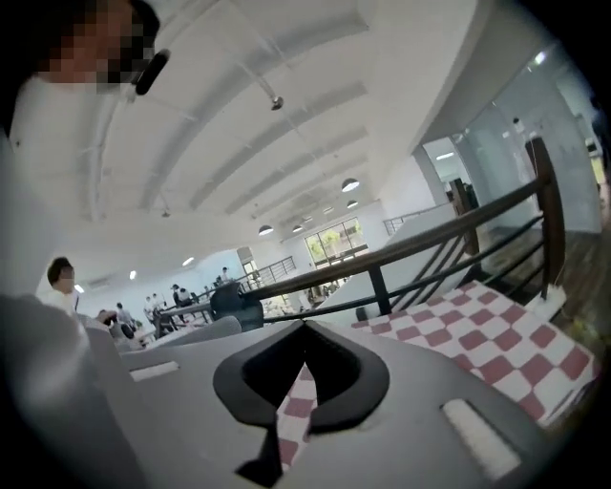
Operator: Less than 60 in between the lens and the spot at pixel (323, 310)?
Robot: yes
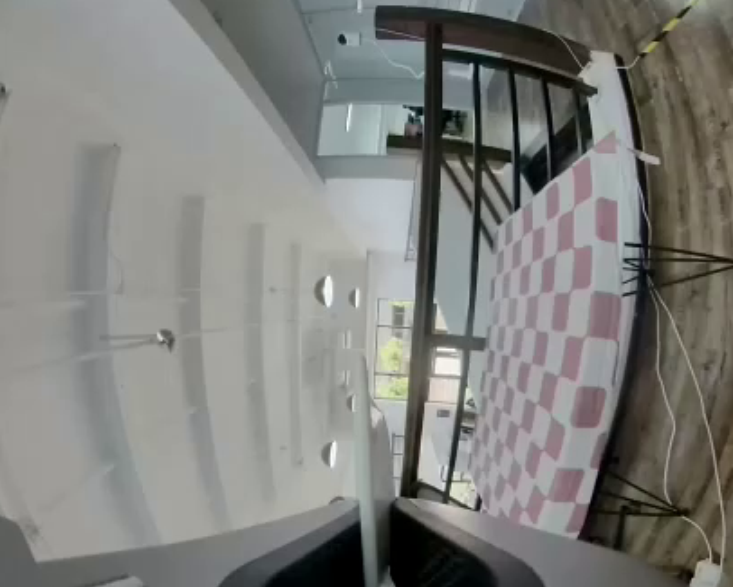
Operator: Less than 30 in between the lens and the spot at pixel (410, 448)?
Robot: no
